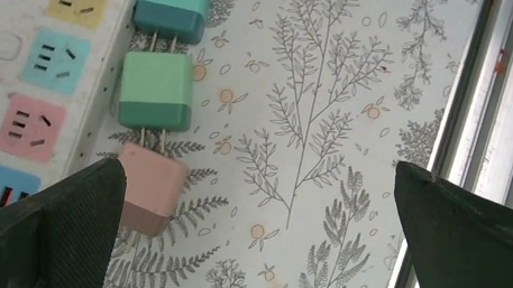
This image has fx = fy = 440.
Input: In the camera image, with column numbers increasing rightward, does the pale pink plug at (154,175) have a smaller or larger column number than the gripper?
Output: Smaller
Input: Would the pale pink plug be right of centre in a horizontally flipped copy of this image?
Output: Yes
